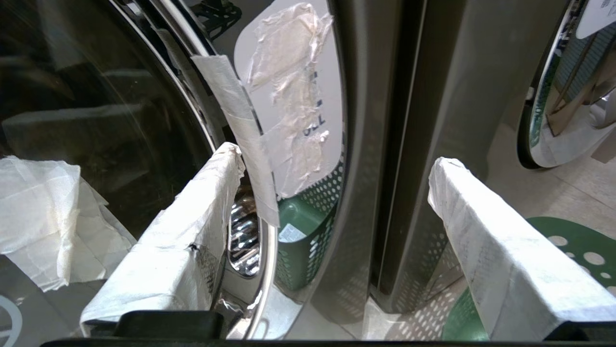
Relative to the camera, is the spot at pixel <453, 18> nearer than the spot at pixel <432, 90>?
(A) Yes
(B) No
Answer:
(A)
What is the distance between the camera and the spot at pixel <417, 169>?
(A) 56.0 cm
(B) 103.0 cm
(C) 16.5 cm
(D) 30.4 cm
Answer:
(D)
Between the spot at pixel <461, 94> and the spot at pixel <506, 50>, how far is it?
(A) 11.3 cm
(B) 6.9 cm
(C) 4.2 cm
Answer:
(C)
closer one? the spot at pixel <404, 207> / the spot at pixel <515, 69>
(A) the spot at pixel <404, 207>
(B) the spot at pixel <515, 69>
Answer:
(B)
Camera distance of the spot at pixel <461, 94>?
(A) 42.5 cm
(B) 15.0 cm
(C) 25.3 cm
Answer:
(C)
